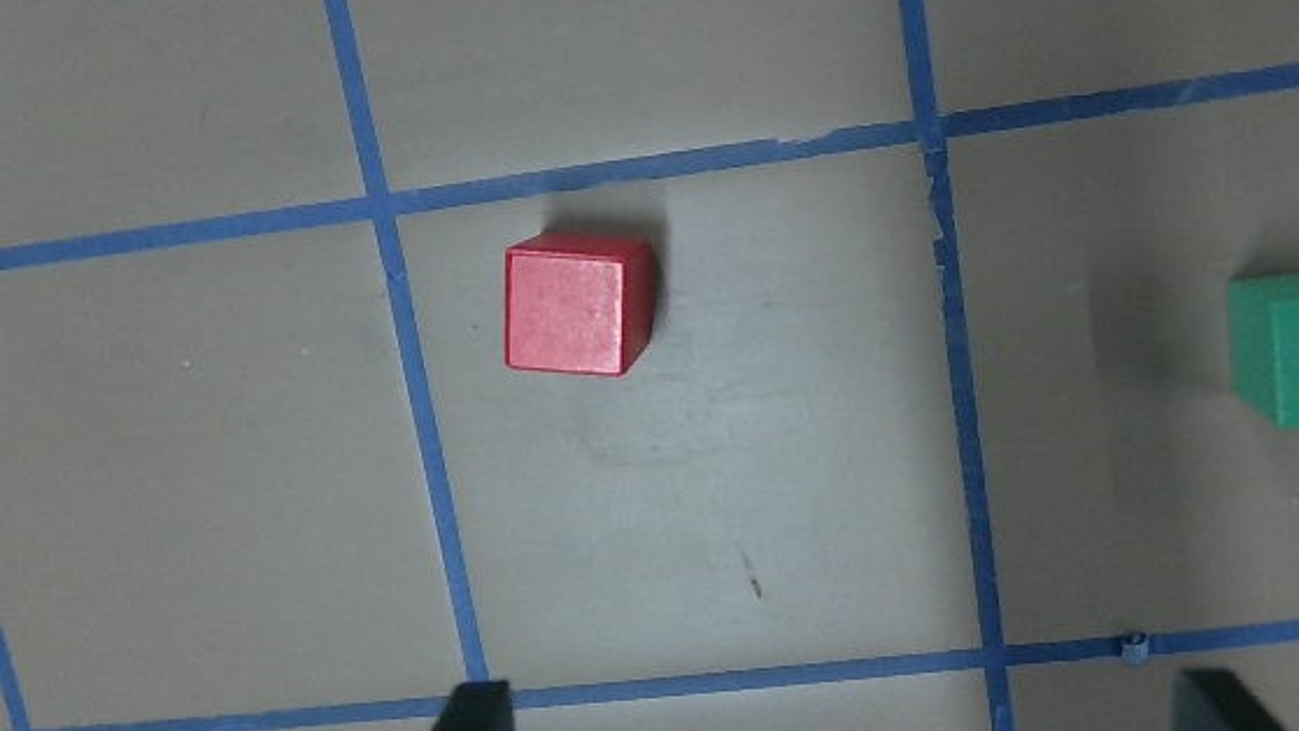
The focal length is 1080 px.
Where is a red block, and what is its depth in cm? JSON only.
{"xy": [583, 294], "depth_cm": 42.0}
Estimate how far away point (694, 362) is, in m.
0.473
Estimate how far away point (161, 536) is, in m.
0.510
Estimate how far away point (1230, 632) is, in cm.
47.6
